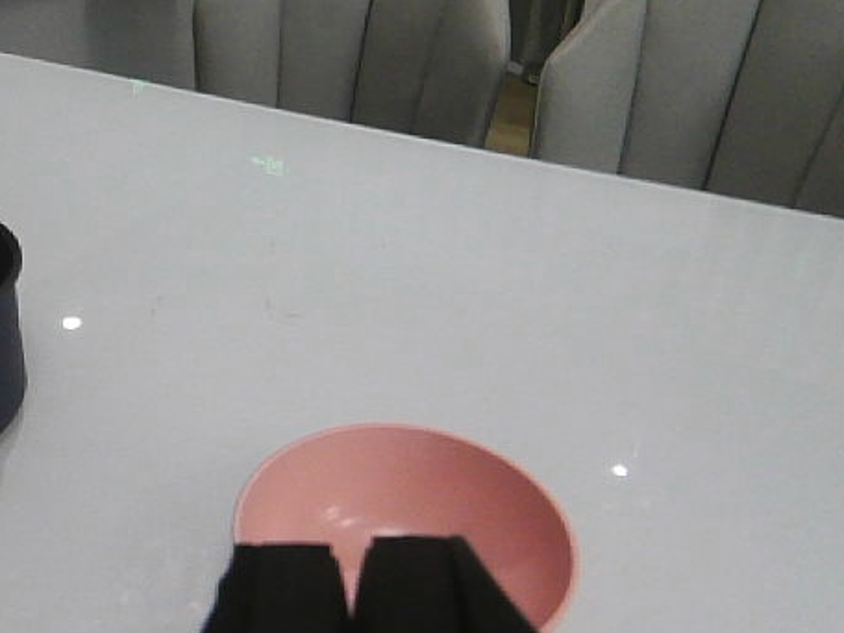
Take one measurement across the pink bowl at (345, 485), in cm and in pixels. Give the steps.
Actual size ≈ 13.1 cm
Edges: (244, 492), (573, 543)
Apparent size = √((573 - 244)² + (543 - 492)²) = 333 px
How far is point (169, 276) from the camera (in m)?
0.629
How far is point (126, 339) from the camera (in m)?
0.558
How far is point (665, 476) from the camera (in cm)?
48.5
